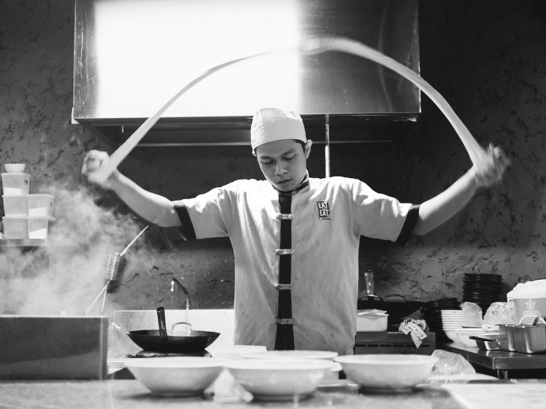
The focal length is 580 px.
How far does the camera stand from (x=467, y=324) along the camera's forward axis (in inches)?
120

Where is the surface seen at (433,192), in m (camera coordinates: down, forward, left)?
(-0.07, 3.54, -0.97)

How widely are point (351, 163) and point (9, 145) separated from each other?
2.14m

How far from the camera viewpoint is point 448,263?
352 cm

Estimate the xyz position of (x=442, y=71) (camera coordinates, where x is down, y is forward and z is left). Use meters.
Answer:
(-0.83, 3.61, -1.05)

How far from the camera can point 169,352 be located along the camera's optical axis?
2.16 metres

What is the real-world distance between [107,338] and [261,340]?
1.01 meters

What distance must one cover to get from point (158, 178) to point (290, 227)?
157 cm

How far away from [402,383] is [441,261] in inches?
103

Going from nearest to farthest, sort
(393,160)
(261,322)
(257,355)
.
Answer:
1. (257,355)
2. (261,322)
3. (393,160)

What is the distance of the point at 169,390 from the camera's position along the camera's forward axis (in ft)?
3.35

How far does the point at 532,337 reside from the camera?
7.94ft

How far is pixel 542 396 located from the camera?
106 centimetres

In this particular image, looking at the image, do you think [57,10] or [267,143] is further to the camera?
[57,10]

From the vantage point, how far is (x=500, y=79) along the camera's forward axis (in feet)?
11.8

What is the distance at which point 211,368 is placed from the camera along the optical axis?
101 cm

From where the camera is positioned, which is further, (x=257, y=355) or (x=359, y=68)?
(x=359, y=68)

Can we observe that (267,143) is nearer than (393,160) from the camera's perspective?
Yes

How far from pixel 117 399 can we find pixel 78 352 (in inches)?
9.7

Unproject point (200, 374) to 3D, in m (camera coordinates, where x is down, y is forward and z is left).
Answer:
(0.29, 1.01, 0.12)

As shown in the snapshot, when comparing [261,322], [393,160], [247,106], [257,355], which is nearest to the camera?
[257,355]

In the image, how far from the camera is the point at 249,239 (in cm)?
231

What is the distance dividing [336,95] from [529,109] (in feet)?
4.49
